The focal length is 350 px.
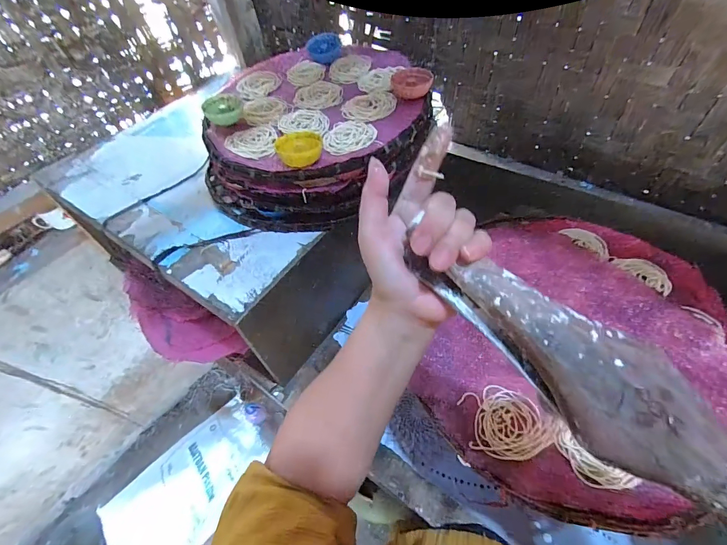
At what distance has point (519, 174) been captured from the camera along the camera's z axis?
31.83 inches

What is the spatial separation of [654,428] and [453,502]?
1.335ft

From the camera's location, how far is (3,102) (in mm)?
762

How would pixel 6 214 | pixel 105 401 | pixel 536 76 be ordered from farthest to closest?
pixel 105 401
pixel 6 214
pixel 536 76

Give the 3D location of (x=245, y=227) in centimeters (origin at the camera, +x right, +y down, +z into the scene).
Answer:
(-18.1, -6.9, 53.4)

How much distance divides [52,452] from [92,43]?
1.15m

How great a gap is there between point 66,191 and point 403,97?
623 mm

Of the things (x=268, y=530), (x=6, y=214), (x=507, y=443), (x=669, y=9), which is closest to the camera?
(x=268, y=530)

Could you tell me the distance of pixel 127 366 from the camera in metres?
1.14

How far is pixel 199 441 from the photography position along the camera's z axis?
1275 millimetres

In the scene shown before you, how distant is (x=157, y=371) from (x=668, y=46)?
5.132 ft

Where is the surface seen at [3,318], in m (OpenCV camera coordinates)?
(-0.829, 0.107, 0.802)

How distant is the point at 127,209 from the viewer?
58.5cm

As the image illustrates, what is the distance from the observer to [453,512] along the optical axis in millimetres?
491

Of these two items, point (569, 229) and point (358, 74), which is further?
point (358, 74)

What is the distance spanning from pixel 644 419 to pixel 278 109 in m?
0.57

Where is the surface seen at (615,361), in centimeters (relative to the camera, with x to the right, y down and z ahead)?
(13.8, 4.9, 19.1)

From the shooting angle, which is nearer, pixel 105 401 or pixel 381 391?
pixel 381 391

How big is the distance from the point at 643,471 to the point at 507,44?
0.74 metres

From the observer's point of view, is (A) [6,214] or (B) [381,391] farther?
(A) [6,214]

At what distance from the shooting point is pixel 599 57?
1.932 ft

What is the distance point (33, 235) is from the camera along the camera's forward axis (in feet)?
2.88

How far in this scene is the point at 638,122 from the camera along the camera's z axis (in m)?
0.62
